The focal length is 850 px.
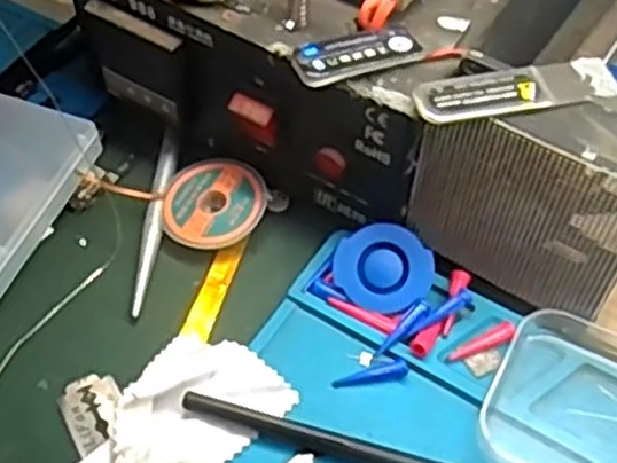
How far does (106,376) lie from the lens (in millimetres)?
323

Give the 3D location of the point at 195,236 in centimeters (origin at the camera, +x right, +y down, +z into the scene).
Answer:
(-4.7, 0.2, 35.2)

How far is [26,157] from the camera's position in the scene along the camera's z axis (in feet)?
1.138

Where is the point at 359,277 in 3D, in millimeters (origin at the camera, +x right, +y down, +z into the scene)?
(20, 18, 334)

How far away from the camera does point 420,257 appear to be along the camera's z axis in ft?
1.090

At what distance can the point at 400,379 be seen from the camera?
322 millimetres

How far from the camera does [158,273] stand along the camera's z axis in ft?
1.149

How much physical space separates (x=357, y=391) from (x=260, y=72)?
0.409ft

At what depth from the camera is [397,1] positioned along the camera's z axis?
0.303 m

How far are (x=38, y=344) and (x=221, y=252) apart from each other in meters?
0.082

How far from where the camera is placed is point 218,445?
30.4 centimetres

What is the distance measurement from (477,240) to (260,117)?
9.5 centimetres

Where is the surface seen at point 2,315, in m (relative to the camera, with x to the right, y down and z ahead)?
(-0.122, 0.033, 0.335)

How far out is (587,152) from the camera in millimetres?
273

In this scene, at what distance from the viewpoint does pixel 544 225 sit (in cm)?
30.2
